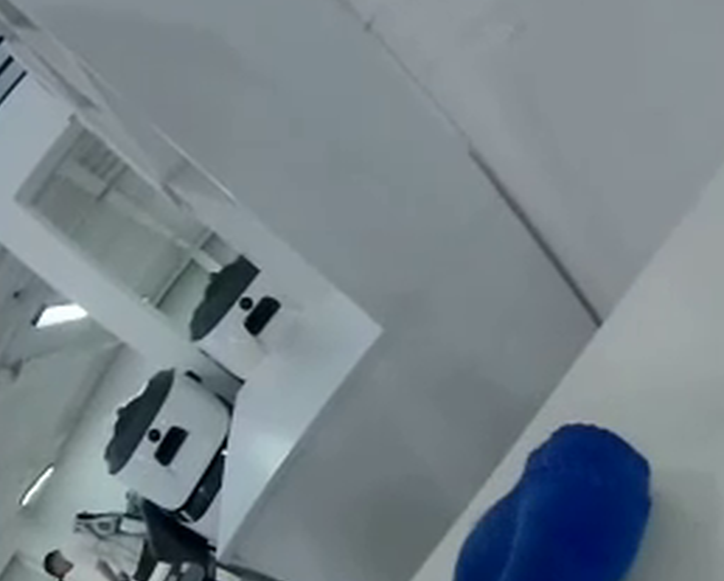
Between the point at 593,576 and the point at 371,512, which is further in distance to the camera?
the point at 371,512

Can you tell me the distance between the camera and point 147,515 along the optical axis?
5.977 feet

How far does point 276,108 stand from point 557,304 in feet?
1.496

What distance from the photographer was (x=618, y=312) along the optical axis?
199mm

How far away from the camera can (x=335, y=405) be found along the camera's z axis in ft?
1.772

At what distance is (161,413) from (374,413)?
158.1 centimetres

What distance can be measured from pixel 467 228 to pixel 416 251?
3.03 inches

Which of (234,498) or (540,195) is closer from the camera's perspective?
(540,195)

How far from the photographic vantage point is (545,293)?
0.606 metres

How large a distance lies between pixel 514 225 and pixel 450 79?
0.688 ft

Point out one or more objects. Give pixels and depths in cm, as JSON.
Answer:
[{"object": "cloth", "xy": [557, 551], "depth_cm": 8.5}]

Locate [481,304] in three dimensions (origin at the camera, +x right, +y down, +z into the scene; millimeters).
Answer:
(160, 15, 582)

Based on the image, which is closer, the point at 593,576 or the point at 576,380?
the point at 593,576

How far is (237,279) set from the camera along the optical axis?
1.878 metres

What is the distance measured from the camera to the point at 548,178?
49.8cm

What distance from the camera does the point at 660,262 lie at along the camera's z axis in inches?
7.91

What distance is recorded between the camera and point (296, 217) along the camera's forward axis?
532 mm

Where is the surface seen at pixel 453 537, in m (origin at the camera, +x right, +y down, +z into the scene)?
(0.038, 0.118, 0.179)
